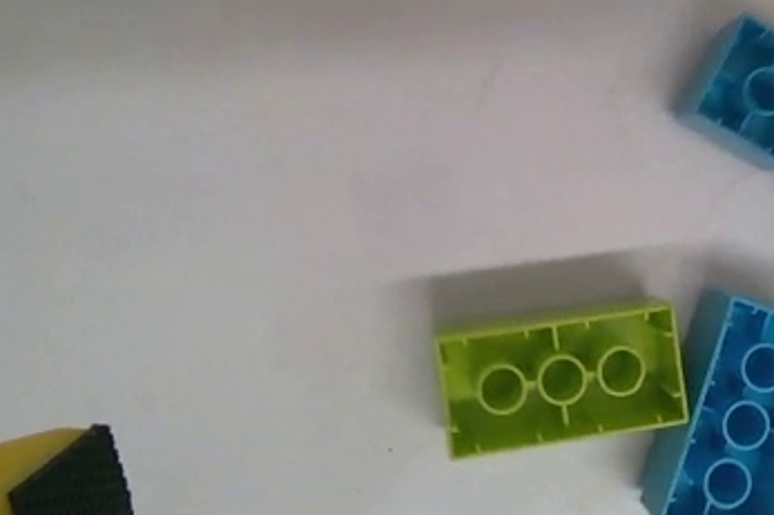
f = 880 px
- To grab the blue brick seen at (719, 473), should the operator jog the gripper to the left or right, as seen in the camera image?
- Right.
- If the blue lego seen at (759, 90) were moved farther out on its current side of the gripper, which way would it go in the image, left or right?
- Right.
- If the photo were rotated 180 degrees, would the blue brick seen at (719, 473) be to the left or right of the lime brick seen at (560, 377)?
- Left.
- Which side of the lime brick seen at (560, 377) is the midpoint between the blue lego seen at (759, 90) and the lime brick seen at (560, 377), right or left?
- Right.
